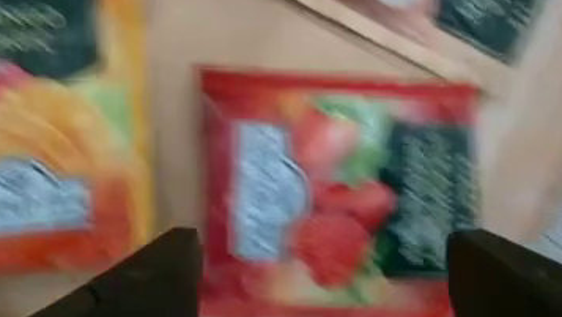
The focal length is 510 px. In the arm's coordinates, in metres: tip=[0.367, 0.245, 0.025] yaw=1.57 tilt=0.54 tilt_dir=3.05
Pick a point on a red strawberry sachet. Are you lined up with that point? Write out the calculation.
Red strawberry sachet: pixel (340, 172)
Going straight down, the gripper lands at: (312, 239)
Gap right in the image ≈ 0.007 m
Gap up in the image ≈ 0.017 m
Image right, in the arm's axes = (cos(yaw), sin(yaw)) = (cos(1.57), sin(1.57)) = (0.001, 1.000)
Image up, in the arm's axes = (-sin(yaw), cos(yaw)) = (-1.000, 0.001)
Move = gap right × image right + gap up × image up = 0.007 × (0.001, 1.000) + 0.017 × (-1.000, 0.001) = (-0.017, 0.007) m
Goal = tip + move = (0.367, 0.245) + (-0.017, 0.007) = (0.350, 0.252) m
Distance to move = √((-0.017)² + 0.007²) = 0.018 m
Lined up (within 0.02 m)? 0.018 < 0.02, so yes
